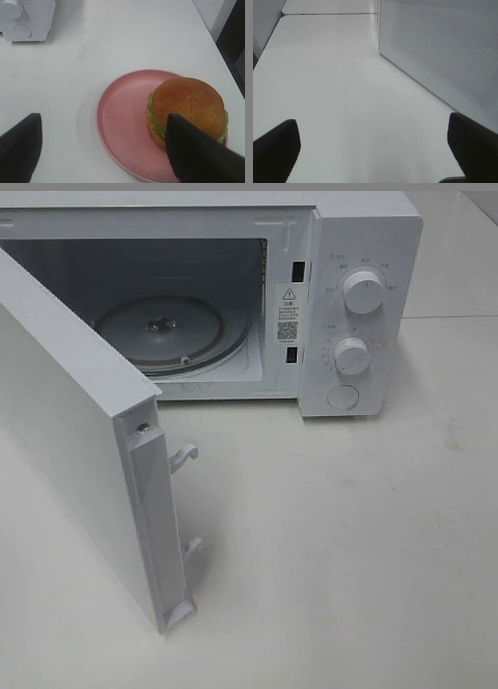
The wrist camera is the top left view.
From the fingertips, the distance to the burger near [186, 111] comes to 20.5 cm.
